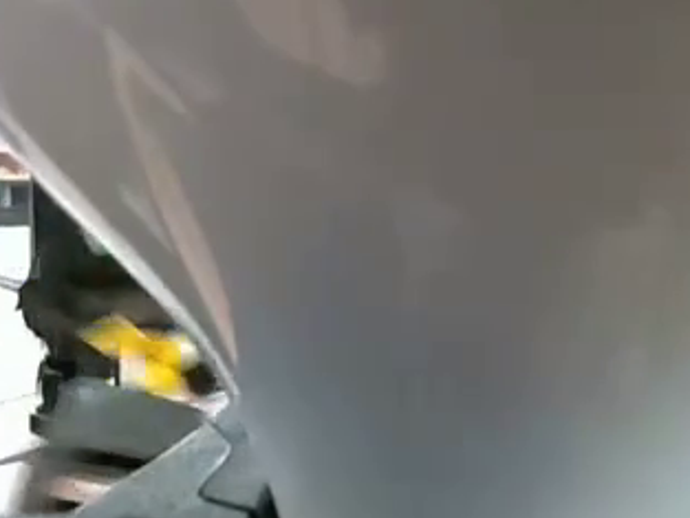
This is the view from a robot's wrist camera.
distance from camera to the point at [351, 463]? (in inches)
2.3
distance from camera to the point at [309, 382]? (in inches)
2.2
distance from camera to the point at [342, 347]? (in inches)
2.1
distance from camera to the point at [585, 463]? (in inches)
2.1
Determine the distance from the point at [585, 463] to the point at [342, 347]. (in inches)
0.8
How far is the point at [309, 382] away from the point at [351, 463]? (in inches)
0.3
